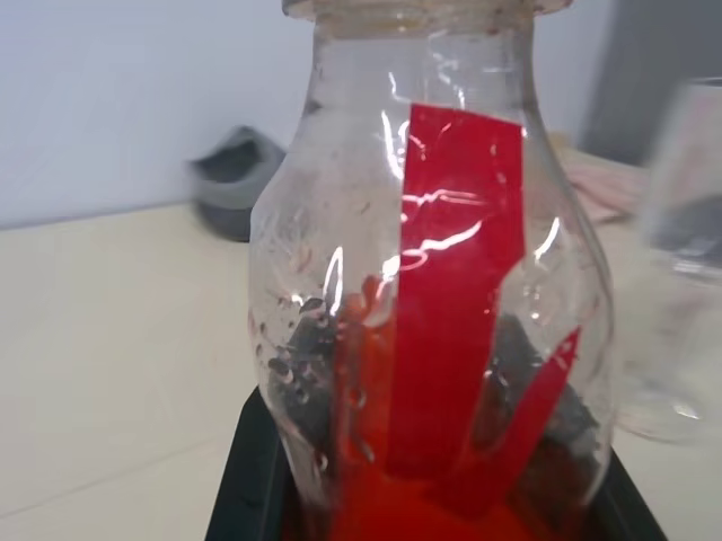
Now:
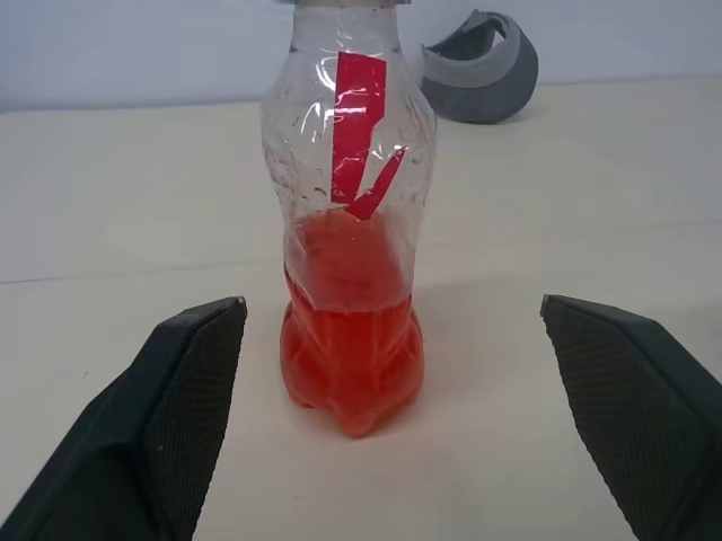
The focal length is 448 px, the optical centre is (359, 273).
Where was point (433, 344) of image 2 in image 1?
out of view
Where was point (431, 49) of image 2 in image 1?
[198, 167]
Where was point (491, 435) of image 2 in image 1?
out of view
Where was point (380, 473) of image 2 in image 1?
out of view
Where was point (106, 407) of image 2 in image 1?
on the gripper
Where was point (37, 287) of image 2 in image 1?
out of view
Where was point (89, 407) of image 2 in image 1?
on the gripper
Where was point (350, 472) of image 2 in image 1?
out of view
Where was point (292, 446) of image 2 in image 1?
out of view
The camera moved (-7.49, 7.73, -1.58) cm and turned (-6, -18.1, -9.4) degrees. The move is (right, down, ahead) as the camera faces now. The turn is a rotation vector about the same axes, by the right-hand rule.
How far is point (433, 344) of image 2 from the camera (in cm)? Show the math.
Same point in image 1: out of view, so can't triangulate
Depth by eye ~ 20.0 cm
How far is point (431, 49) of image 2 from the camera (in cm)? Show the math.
Same point in image 1: (198, 167)
Lens distortion: small
Without the rotation = (198, 167) rotated by (6, 18.1, 9.4) degrees = (365, 110)
Parallax in x = 365 - 431 = -66 px
Pixels from centre = 365 - 359 = 6 px
Depth = (focal length * move right - pixels from centre * move ahead) / parallax = (448 * (-7.49) - 6 * (-1.58)) / (-66) = (-3355.52 - (-9.48)) / (-66) = -3346.04 / (-66) = 50.7 cm
